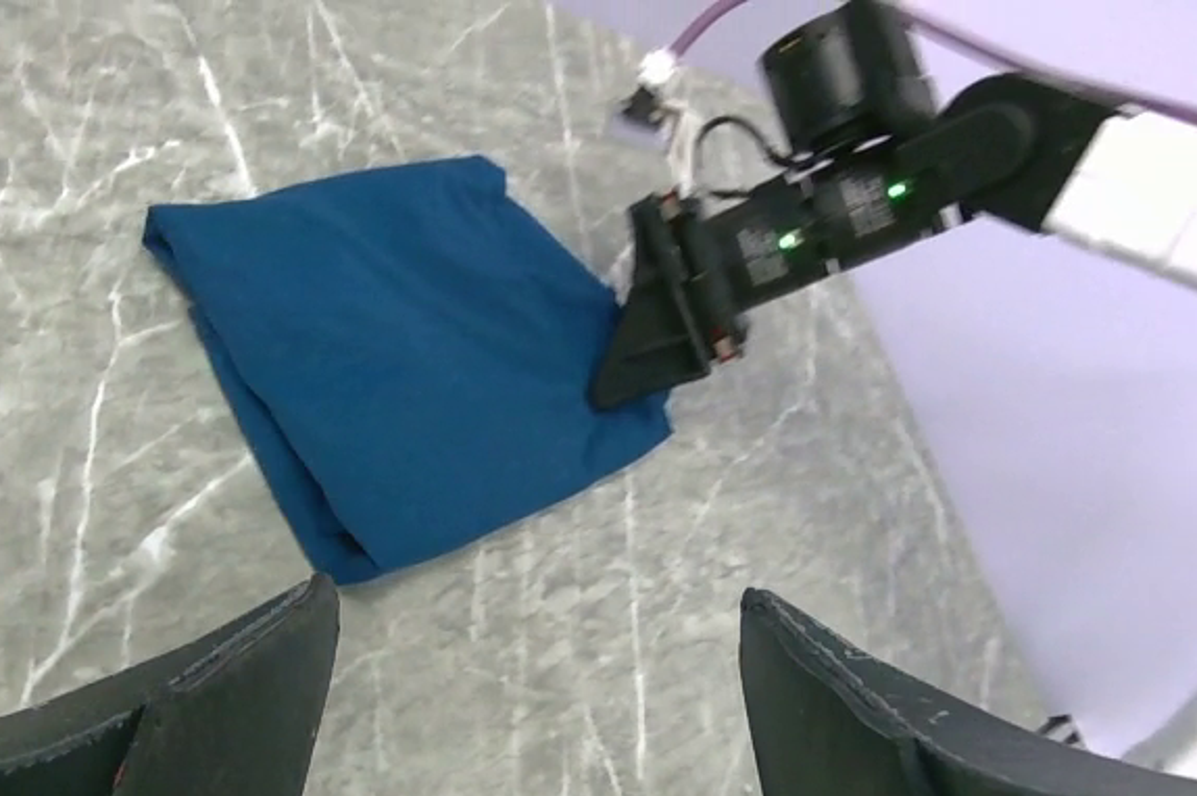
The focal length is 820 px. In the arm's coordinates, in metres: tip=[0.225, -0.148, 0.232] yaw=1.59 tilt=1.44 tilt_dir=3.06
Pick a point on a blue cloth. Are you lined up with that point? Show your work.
Blue cloth: at (401, 332)
Spot straight below the gripper: (193, 786)
Gap right in the image ~ 0.048 m
Gap up in the image ~ 0.239 m
Image right, in the arm's axes = (cos(yaw), sin(yaw)) = (cos(1.59), sin(1.59)) = (-0.019, 1.000)
Image up, in the arm's axes = (-sin(yaw), cos(yaw)) = (-1.000, -0.019)
Move = gap right * image right + gap up * image up = 0.048 * (-0.019, 1.000) + 0.239 * (-1.000, -0.019) = (-0.240, 0.043) m
Target = tip + move = (0.225, -0.148) + (-0.240, 0.043) = (-0.015, -0.105) m
Distance to move = sqrt((-0.240)**2 + 0.043**2) = 0.244 m
Lined up (within 0.02 m)? 0.244 >= 0.02, so no
